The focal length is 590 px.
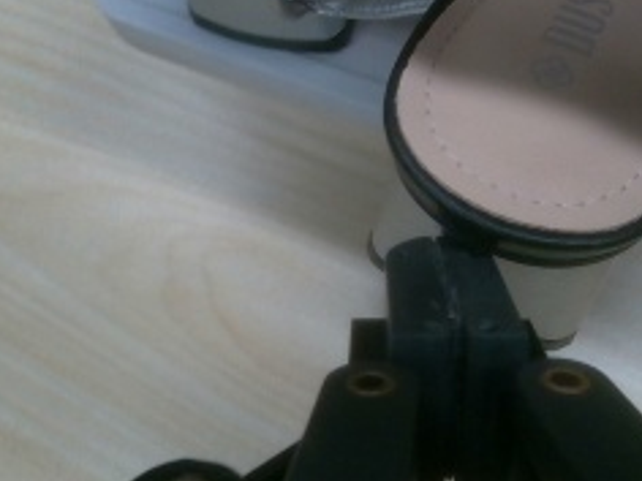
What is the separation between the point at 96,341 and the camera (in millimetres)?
182

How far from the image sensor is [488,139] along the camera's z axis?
0.09 meters

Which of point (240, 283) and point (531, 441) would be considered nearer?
point (531, 441)

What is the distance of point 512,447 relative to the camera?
72mm

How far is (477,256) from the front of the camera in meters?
0.09

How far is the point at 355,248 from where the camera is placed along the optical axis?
0.571 feet

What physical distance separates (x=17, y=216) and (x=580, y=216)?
17.5cm

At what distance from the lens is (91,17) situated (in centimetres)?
21.4

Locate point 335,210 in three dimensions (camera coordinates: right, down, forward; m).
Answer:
(0.005, -0.009, 0.178)

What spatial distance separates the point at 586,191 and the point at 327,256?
0.312ft

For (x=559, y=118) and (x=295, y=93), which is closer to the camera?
(x=559, y=118)

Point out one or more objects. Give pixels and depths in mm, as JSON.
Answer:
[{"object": "sandal", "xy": [567, 82], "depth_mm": 101}]

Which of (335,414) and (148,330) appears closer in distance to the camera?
(335,414)

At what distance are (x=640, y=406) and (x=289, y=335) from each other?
9.7 cm

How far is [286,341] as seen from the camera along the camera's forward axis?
171mm

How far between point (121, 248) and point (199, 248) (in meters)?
0.03

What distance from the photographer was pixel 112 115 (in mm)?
202

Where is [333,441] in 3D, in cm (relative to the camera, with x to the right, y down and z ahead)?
(0.1, 2.1, 6.1)
